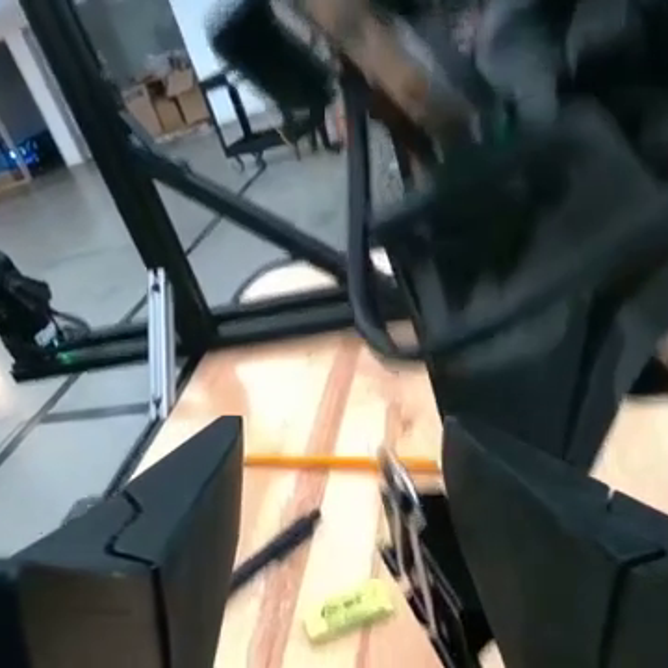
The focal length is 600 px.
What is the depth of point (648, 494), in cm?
33.5
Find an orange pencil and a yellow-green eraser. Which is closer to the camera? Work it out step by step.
Orange pencil: at (323, 462), depth ≈ 44.4 cm
Yellow-green eraser: at (360, 605), depth ≈ 33.3 cm
Depths: 33.3 < 44.4
Answer: yellow-green eraser
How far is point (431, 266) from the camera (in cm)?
14.5
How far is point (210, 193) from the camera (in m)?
0.558
